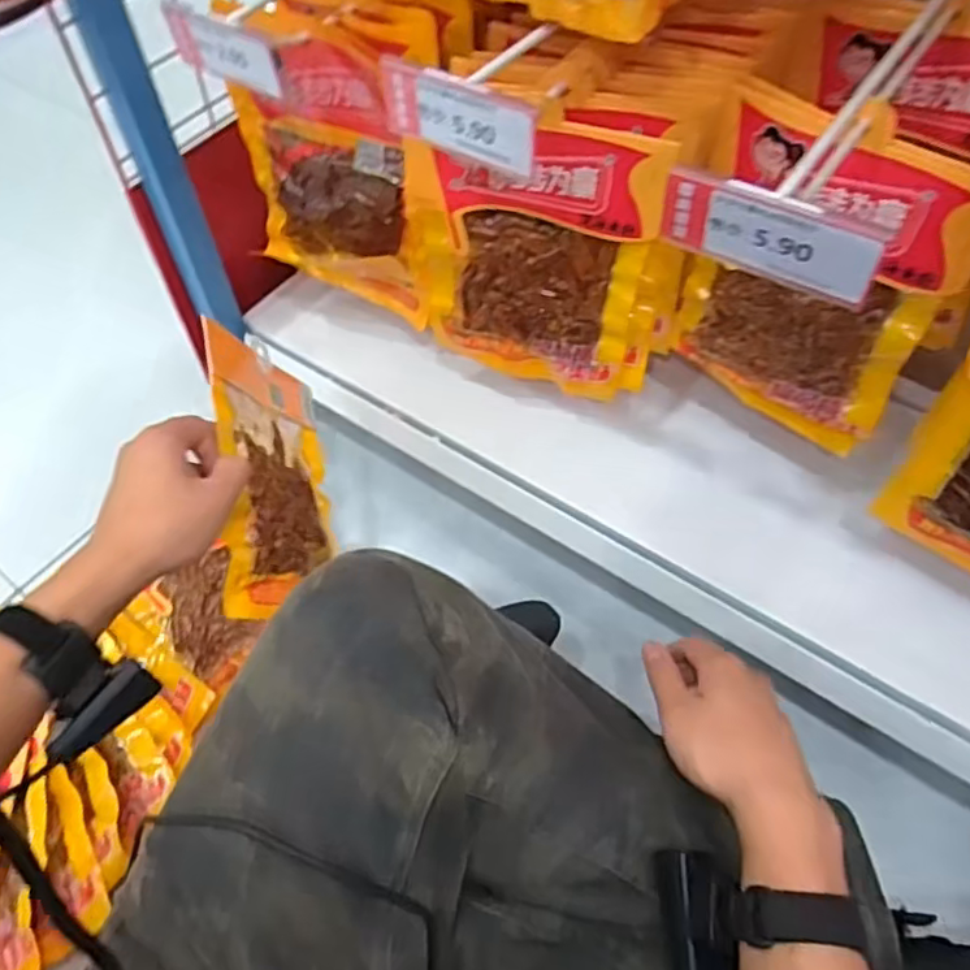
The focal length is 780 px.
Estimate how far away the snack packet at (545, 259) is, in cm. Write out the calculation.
Edges: (562, 120), (562, 390)
True size ≈ 20.1 cm
Apparent size = 390 - 120 = 270 px
Depth = focal length * true size / apparent size = 780 * 20.1 / 270 = 58.1 cm
